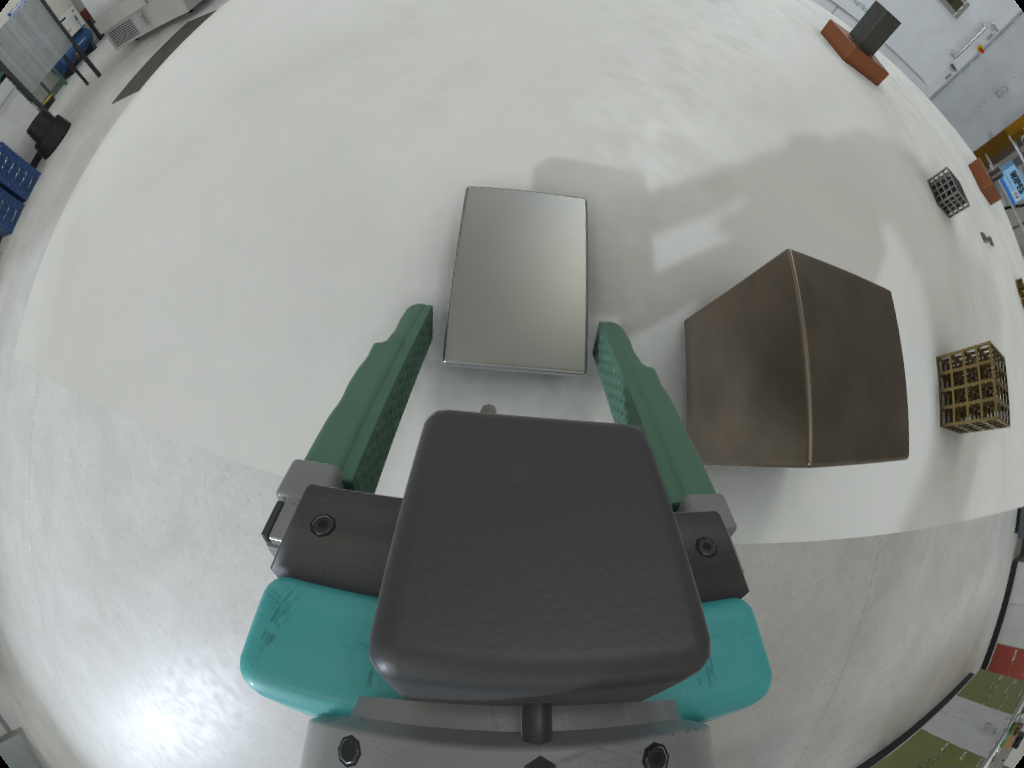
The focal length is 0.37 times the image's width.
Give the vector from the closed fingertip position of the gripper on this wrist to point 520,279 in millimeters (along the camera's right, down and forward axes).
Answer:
(2, -21, -7)

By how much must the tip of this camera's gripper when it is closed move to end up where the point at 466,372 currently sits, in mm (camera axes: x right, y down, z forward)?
(-22, 19, 7)

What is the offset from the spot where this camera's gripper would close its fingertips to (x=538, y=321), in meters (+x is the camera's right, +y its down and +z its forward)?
(0.010, -0.002, -0.010)

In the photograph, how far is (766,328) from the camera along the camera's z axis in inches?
4.59

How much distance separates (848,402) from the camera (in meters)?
0.094

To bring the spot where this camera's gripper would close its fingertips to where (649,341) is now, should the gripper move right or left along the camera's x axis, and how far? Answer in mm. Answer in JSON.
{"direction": "right", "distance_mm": 68}

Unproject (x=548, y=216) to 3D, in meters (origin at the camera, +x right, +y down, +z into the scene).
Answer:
(0.017, -0.078, 0.166)

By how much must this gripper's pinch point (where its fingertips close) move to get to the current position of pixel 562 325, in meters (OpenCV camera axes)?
(0.020, 0.000, -0.010)

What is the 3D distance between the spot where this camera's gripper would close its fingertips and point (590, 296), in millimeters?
46

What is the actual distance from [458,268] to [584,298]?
5.6 centimetres

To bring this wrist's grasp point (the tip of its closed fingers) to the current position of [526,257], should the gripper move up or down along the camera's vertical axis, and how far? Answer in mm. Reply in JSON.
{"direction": "up", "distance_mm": 31}

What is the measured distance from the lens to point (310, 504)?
59 mm

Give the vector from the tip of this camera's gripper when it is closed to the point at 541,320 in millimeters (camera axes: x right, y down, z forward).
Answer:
(11, -2, -10)

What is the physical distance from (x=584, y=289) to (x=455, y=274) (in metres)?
0.056

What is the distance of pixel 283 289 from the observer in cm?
17.4

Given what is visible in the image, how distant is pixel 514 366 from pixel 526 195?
0.085 metres

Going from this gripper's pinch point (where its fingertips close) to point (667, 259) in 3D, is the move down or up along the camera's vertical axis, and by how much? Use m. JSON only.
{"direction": "up", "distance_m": 0.045}

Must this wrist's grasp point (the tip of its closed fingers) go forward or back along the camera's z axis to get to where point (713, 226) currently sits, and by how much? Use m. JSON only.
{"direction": "forward", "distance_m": 0.032}

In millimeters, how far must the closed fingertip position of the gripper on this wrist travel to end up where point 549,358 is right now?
23

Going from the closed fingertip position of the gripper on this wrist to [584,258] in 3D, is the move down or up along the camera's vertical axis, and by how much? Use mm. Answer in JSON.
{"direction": "up", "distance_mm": 32}
